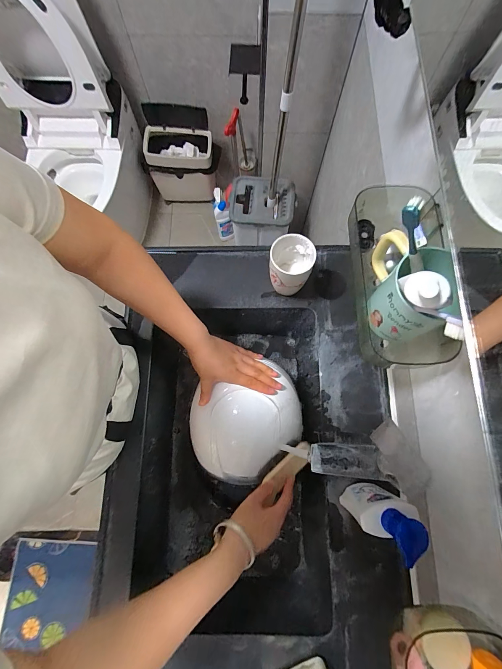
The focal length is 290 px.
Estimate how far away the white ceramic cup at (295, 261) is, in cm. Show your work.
Edge pixels: (291, 233), (291, 296)
Actual size ≈ 10.9 cm
Size in the image = 296 - 233 = 63 px
Depth = focal length * actual size / size in the image = 290 * 10.9 / 63 = 50.2 cm
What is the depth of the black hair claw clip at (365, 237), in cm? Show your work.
Edge pixels: (364, 219), (367, 251)
Actual size ≈ 4.5 cm
Size in the image = sqrt((367 - 364)^2 + (251 - 219)^2) = 32 px
Depth = focal length * actual size / size in the image = 290 * 4.5 / 32 = 40.8 cm
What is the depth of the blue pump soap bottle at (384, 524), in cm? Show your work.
Edge pixels: (348, 485), (426, 551)
Actual size ≈ 13.7 cm
Size in the image = sqrt((426 - 348)^2 + (551 - 485)^2) = 102 px
Depth = focal length * actual size / size in the image = 290 * 13.7 / 102 = 39.0 cm
